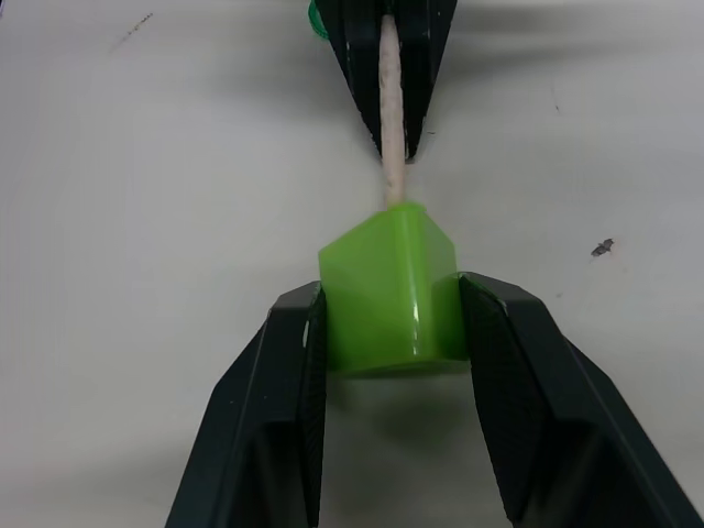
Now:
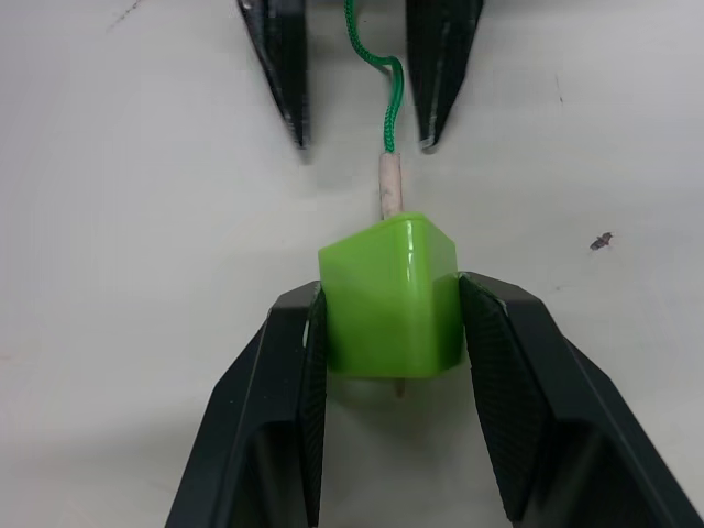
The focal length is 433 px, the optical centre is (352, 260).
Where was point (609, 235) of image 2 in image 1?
[611, 242]
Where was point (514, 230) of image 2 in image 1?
[512, 238]
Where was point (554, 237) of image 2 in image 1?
[554, 244]
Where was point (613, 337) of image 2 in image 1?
[617, 345]
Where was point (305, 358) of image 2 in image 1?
on the gripper
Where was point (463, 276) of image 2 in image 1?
on the gripper
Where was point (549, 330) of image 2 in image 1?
on the gripper
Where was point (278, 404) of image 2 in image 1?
on the gripper
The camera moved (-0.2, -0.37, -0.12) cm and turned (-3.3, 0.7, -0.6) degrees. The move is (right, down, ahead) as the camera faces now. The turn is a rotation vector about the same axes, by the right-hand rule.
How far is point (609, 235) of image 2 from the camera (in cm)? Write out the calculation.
Same point in image 1: (611, 242)
Lens distortion: small
Corrected for the turn = (611, 242) rotated by (3.3, -0.7, 0.6) degrees = (605, 220)
Shift in y = 220 - 235 = -15 px
Pixels from centre = 220 - 260 = -40 px
Depth = (focal length · move down - pixels from centre · move ahead) / shift = (433 · (-0.37) - (-40) · (-0.12)) / (-15) = (-160.21 - 4.8) / (-15) = -165.01 / (-15) = 11.0 cm
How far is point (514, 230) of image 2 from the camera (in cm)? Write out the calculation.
Same point in image 1: (512, 238)
Lens distortion: small
Corrected for the turn = (512, 238) rotated by (3.3, -0.7, 0.6) degrees = (507, 215)
Shift in y = 215 - 230 = -15 px
Pixels from centre = 215 - 260 = -45 px
Depth = (focal length · move down - pixels from centre · move ahead) / shift = (433 · (-0.37) - (-45) · (-0.12)) / (-15) = (-160.21 - 5.4) / (-15) = -165.61 / (-15) = 11.0 cm
